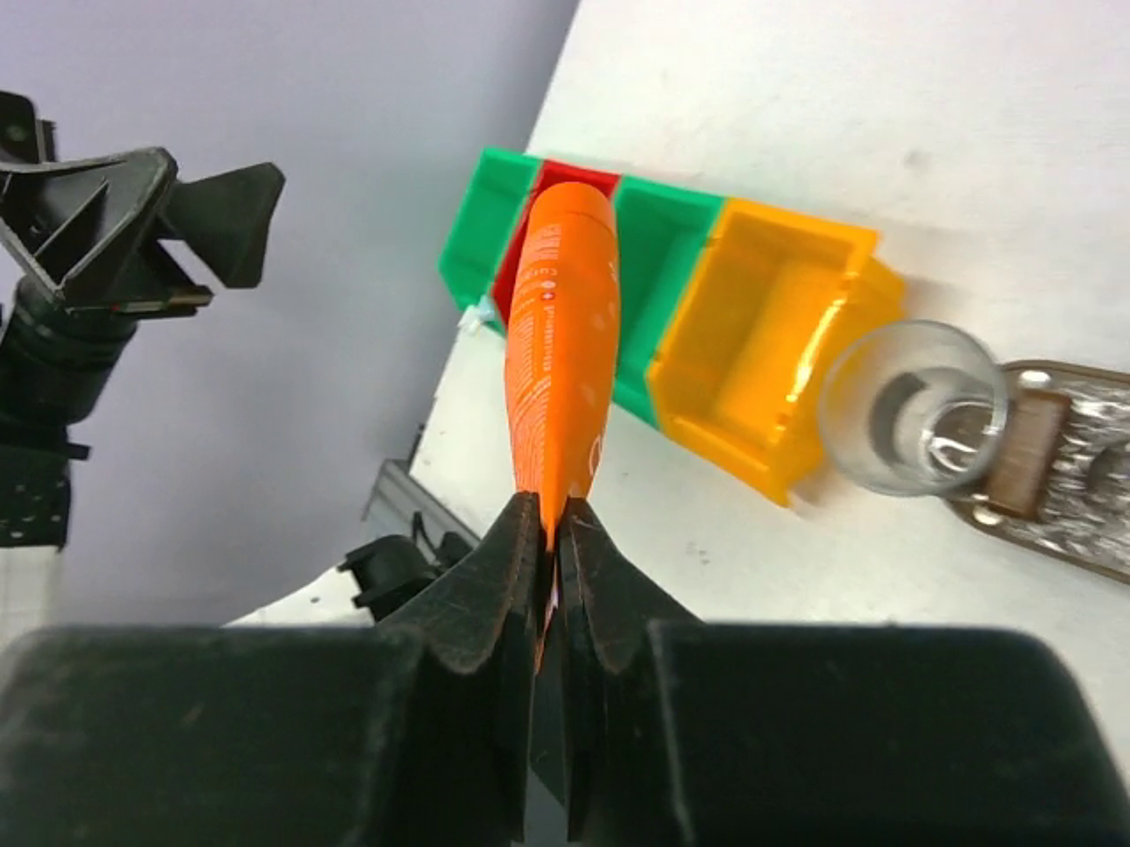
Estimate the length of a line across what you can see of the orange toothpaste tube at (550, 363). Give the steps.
Physical size ~ 2.6 cm
Endpoints: (505, 358), (613, 371)
Size in pixels = sqrt((613 - 505)**2 + (371 - 358)**2) = 109 px
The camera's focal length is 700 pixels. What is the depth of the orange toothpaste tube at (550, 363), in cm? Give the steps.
Distance from the camera = focal length * physical size / size in pixels = 700 * 2.6 / 109 = 16.7 cm
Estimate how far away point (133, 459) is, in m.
0.749
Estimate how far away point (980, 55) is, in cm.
45.8
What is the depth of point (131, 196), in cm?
31.1
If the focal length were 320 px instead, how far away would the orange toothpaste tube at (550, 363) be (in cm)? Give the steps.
Distance from the camera = focal length * physical size / size in pixels = 320 * 2.6 / 109 = 7.6 cm
